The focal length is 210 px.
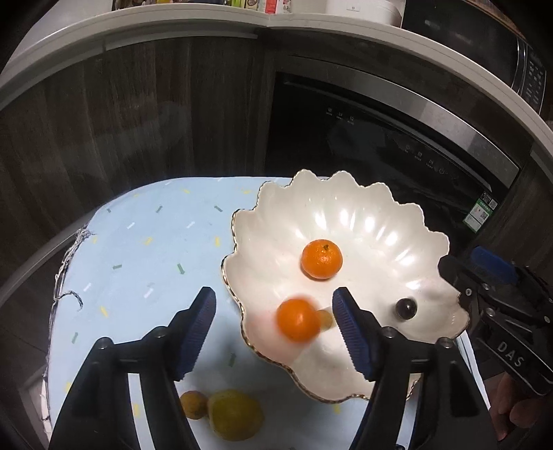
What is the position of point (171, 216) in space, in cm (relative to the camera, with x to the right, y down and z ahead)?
(-14.7, -2.9, 28.6)

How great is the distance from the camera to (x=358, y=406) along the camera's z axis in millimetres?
146

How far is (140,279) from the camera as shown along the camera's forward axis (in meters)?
0.213

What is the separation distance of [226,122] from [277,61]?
0.209 m

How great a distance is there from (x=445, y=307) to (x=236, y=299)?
0.770 feet

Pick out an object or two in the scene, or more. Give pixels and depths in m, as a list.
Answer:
- blurred orange (298, 320): 0.169 m
- small orange (321, 258): 0.219 m
- cloth (138, 249): 0.239 m
- yellow lemon (235, 413): 0.111 m
- blurred dark plum (404, 308): 0.196 m
- small yellowish fruit (324, 318): 0.189 m

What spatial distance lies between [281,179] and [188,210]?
6.69 inches

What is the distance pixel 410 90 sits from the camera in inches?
9.91

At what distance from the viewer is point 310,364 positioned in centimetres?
16.2

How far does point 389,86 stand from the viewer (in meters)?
0.275

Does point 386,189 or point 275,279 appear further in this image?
point 386,189

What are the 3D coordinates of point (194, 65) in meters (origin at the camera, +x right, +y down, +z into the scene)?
(-0.159, -0.350, 0.310)

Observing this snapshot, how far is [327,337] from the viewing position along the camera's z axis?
0.191 metres

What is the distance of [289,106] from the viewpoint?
0.459 m

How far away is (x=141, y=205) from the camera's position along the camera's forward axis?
29.2 centimetres

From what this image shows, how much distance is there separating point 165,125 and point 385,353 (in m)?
0.487

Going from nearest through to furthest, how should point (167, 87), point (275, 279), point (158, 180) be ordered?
point (275, 279) < point (167, 87) < point (158, 180)

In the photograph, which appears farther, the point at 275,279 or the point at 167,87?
the point at 167,87
